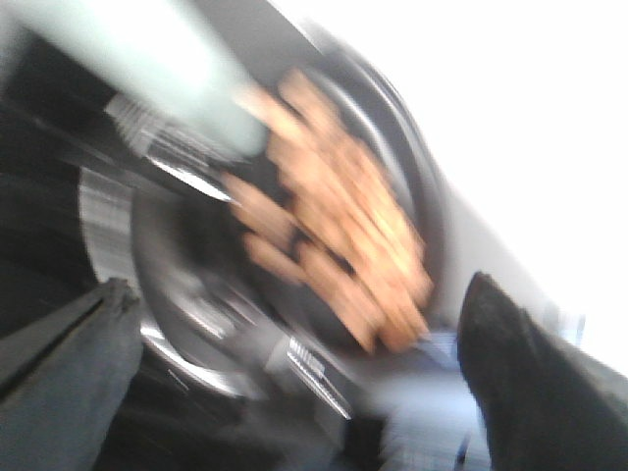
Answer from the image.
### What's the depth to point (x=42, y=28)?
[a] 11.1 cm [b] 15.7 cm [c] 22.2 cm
c

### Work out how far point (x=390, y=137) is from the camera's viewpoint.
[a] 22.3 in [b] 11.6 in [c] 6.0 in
b

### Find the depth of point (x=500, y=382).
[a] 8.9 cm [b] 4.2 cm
a

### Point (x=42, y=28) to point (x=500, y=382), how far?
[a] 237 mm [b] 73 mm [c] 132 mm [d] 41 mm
a

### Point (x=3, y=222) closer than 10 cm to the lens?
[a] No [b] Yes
a

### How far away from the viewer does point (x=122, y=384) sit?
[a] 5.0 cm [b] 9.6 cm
b

